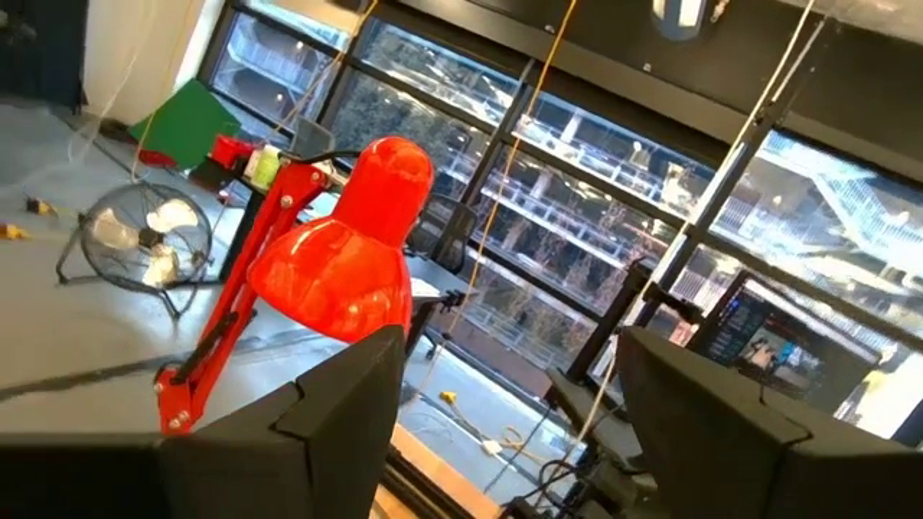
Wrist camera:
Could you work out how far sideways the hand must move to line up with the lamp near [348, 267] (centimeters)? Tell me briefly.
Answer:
8.8 centimeters to the left.
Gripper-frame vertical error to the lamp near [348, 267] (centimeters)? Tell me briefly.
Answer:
Shift 5.1 centimeters down.
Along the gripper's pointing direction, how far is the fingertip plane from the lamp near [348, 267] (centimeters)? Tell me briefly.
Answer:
Something like 19.0 centimeters.
